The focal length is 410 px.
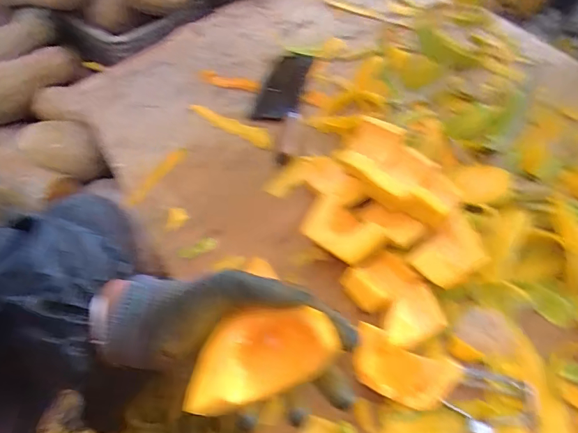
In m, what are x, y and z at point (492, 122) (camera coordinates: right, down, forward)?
(0.302, -0.140, 0.611)

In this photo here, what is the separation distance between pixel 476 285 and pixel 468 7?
1.885 ft

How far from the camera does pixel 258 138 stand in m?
0.630

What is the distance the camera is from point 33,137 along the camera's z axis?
0.810 m

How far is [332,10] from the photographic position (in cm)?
78.2

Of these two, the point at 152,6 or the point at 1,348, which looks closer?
the point at 1,348

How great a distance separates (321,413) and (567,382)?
0.831 ft

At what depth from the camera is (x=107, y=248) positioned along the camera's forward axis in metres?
0.344

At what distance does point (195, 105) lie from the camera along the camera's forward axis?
2.184 feet

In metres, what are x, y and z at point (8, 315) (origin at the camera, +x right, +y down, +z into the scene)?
(-0.200, 0.071, 0.294)

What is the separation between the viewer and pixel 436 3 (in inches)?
31.29

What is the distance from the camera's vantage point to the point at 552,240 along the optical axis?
0.479 meters

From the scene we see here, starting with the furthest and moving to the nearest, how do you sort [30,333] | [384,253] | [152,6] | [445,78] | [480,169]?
[152,6]
[445,78]
[480,169]
[384,253]
[30,333]

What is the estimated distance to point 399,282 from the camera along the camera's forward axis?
47.2 centimetres

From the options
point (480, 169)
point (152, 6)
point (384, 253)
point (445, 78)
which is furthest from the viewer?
point (152, 6)

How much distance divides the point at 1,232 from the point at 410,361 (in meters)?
0.386

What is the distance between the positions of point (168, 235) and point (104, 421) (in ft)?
1.057

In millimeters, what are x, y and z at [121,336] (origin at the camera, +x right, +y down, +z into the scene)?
(-124, 89, 304)

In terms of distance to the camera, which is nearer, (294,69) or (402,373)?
(402,373)

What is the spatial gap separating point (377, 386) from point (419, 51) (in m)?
0.567

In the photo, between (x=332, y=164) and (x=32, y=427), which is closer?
(x=32, y=427)

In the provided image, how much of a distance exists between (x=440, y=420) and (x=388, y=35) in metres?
0.636

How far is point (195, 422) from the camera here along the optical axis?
0.639m
